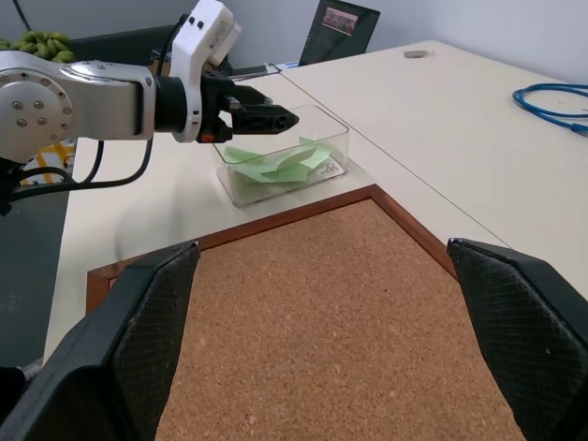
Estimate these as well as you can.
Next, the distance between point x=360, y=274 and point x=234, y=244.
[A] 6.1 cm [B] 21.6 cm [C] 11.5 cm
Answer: [C] 11.5 cm
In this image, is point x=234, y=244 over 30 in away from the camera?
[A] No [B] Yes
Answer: [A] No
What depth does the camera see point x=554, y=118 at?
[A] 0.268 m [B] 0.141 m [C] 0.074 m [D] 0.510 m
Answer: [D] 0.510 m
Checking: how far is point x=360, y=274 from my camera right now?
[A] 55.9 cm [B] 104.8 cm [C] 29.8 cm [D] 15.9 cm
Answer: [C] 29.8 cm
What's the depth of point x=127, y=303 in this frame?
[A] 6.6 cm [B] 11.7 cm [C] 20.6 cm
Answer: [A] 6.6 cm
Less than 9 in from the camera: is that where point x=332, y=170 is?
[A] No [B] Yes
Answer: [A] No
